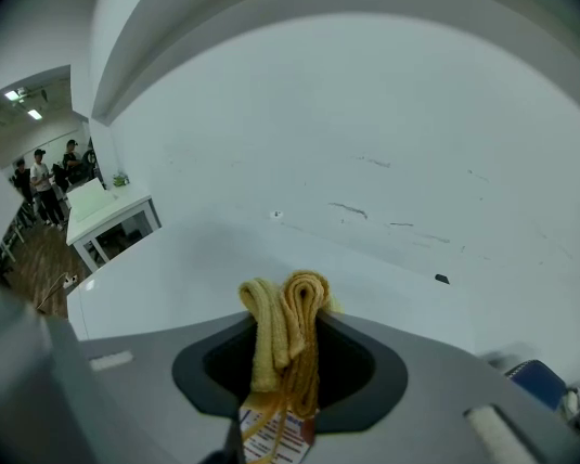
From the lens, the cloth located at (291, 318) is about 8.6 cm away.
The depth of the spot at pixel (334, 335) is 7.4 cm.
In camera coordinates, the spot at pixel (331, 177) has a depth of 29.8 cm.
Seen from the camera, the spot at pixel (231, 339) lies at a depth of 6.4 cm.
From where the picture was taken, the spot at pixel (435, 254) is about 25.6 cm away.
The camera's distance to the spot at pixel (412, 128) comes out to 18.9 cm.
